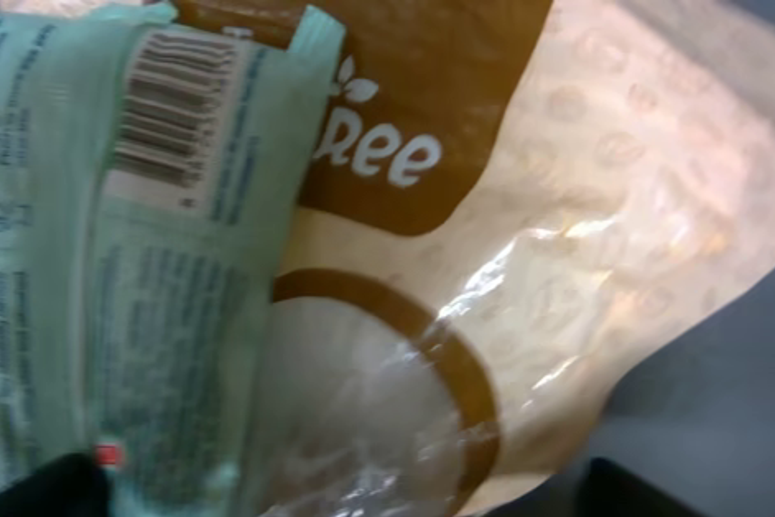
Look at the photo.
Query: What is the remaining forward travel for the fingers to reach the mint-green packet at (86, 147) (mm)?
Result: approximately 8 mm
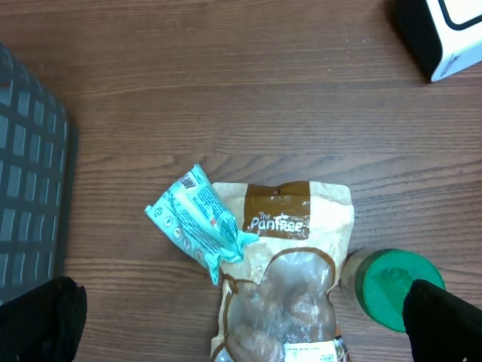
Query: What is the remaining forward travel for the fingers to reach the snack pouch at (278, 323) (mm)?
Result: approximately 148 mm
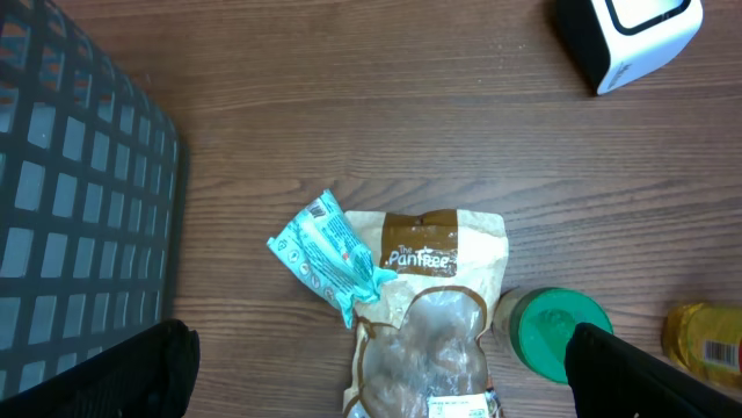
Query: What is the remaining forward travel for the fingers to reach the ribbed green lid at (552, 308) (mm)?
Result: approximately 138 mm
